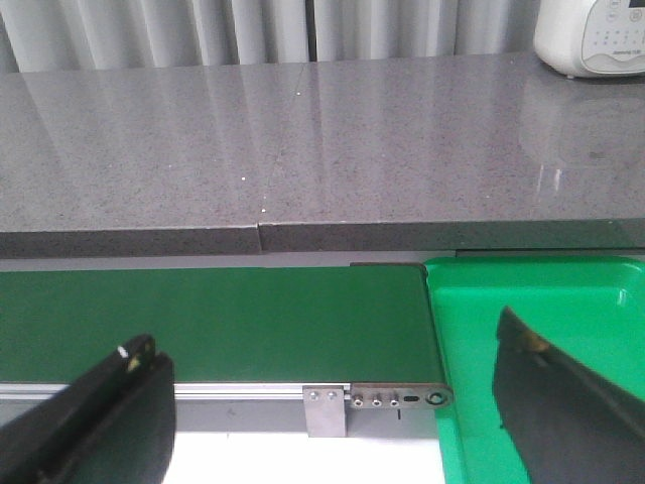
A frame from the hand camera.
1. Using depth, how far is the spot at pixel (447, 458) from the spot at pixel (83, 51) (meters)? Just the number.
1.129
2. Does the spot at pixel (447, 458) lie farther from the camera than the spot at pixel (83, 51)?
No.
3. What distance separates the spot at pixel (207, 17) from the spot at pixel (168, 26) (meters)? Just the number.
0.088
4. Can you tell me which is farther away, the spot at pixel (510, 283) or the spot at pixel (207, 17)?
spot at pixel (207, 17)
5. Figure out whether the spot at pixel (236, 57) or the spot at pixel (493, 289) is nearer the camera.
spot at pixel (493, 289)
6. Quick one: depth of the spot at pixel (168, 26) (meters)? Just the number.
1.073
7. How distant is the spot at pixel (493, 289) from the spot at pixel (236, 57) (meters)? Just the number.
0.824
